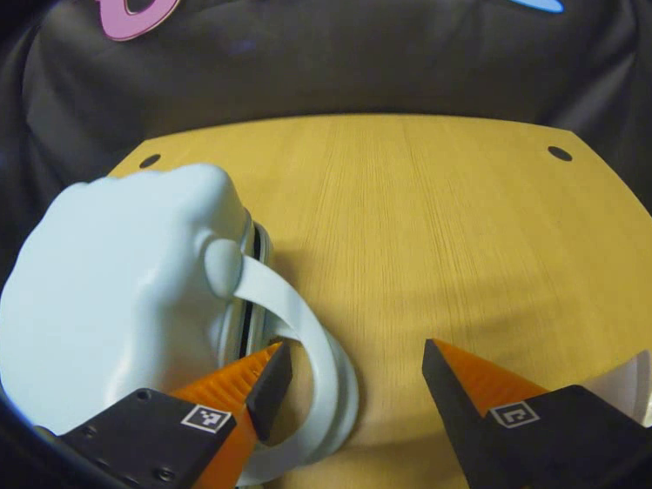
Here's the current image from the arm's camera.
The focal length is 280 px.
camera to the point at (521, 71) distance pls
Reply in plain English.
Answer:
The distance from the camera to the point at (521, 71) comes out to 14.2 inches.
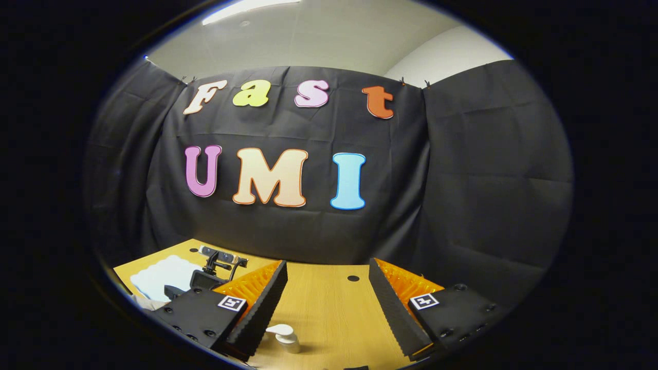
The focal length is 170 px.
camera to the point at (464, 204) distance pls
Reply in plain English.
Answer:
The distance from the camera to the point at (464, 204) comes out to 24.0 inches.
